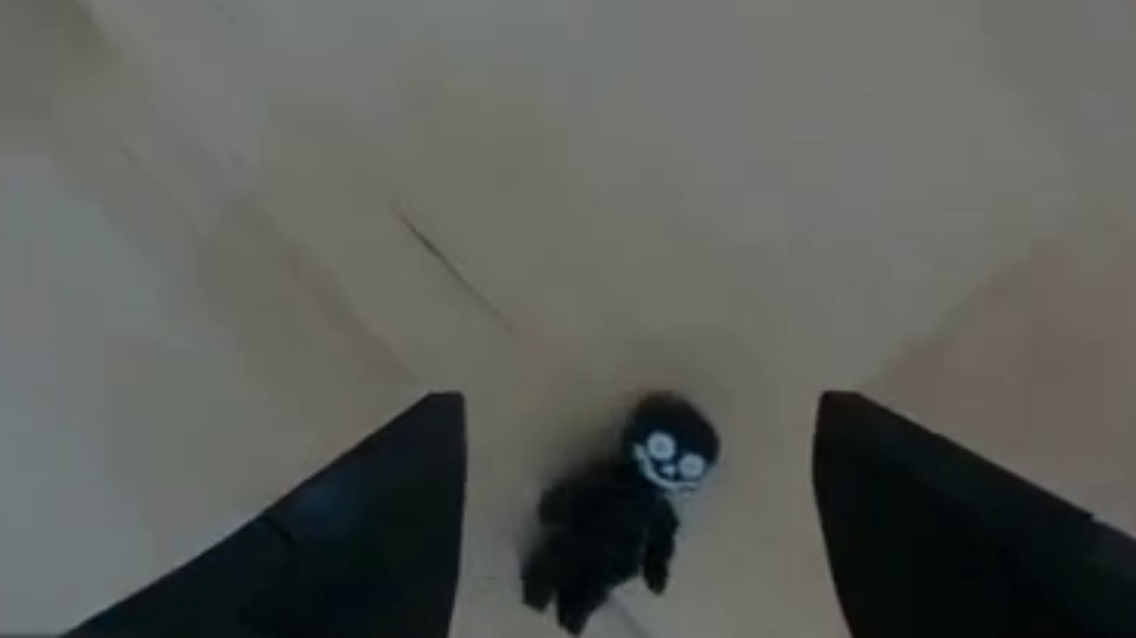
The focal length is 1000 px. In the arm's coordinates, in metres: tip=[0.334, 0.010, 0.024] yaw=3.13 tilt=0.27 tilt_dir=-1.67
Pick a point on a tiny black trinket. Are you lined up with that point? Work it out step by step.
Tiny black trinket: at (615, 511)
Going straight down, the gripper lands at: (625, 365)
Offset right in the image ~ -0.002 m
Offset up in the image ~ -0.018 m
Image right, in the arm's axes = (cos(yaw), sin(yaw)) = (cos(3.13), sin(3.13)) = (-1.000, 0.012)
Image up, in the arm's axes = (-sin(yaw), cos(yaw)) = (-0.012, -1.000)
Move = offset right * image right + offset up * image up = -0.002 * (-1.000, 0.012) + (-0.018) * (-0.012, -1.000) = (0.002, 0.018) m
Goal = tip + move = (0.334, 0.010) + (0.002, 0.018) = (0.336, 0.028) m
Length of the move = sqrt(0.002**2 + 0.018**2) = 0.018 m
Lined up (within 0.02 m)? 0.018 < 0.02, so yes
